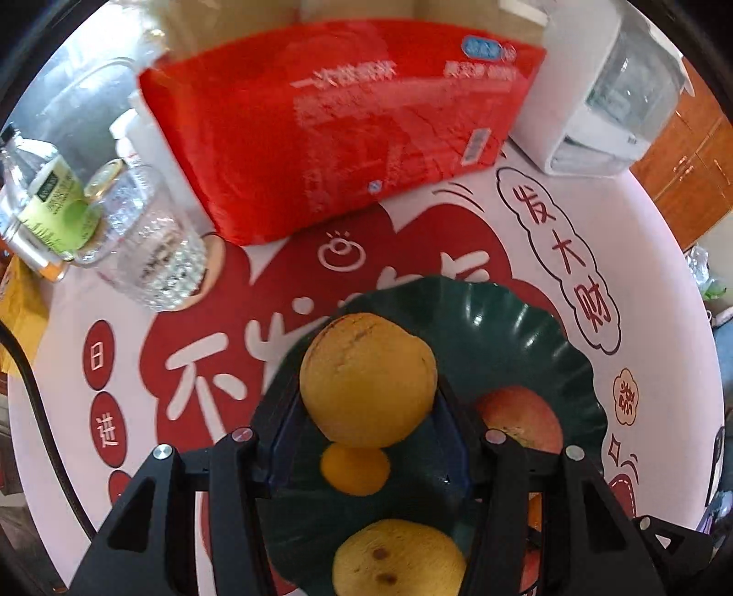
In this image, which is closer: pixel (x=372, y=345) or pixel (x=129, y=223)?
pixel (x=372, y=345)
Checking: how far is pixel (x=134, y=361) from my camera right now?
About 164 millimeters from the camera.
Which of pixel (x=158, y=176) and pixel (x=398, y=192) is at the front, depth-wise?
Should be pixel (x=158, y=176).
